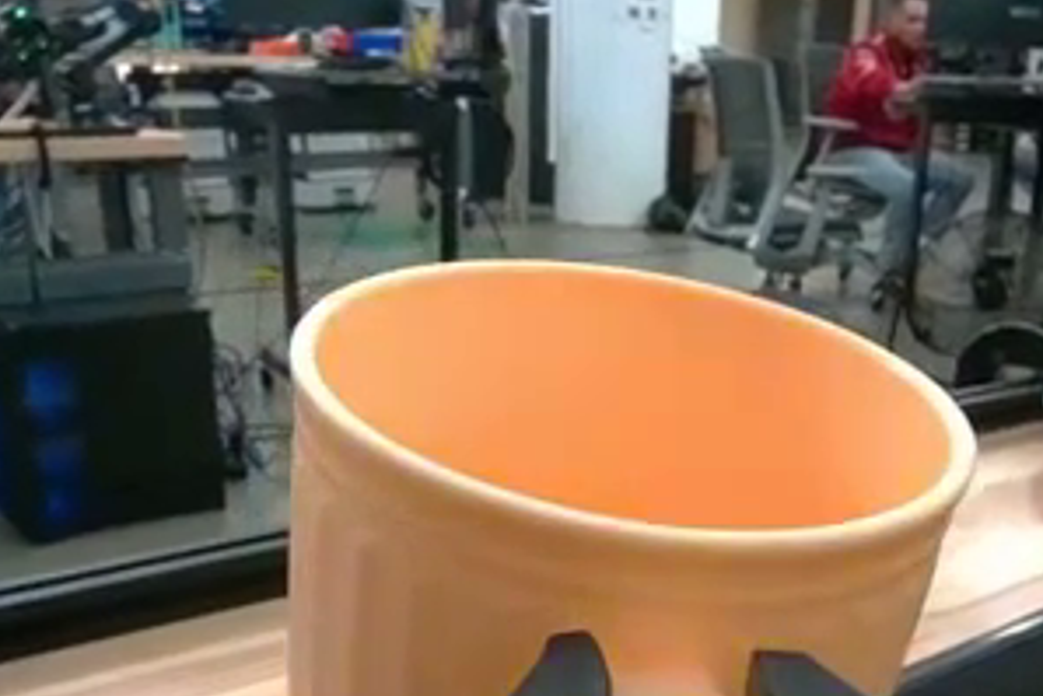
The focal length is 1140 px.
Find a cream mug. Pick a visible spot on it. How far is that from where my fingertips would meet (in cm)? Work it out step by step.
Where the fingertips would meet: at (678, 692), depth ~ 11.0 cm
Cream mug: at (621, 459), depth ~ 18.4 cm
Forward = object depth - fingertip depth = 18.4 - 11.0 = 7.4 cm
Right of the fingertips ~ -0.2 cm
Down from the fingertips ~ -2.5 cm
Distance = sqrt(forward**2 + right**2 + down**2) = sqrt(7.4**2 + (-0.2)**2 + (-2.5)**2) = 7.8 cm
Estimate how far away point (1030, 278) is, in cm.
417.2
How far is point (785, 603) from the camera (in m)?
0.113
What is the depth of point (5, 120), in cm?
273.0
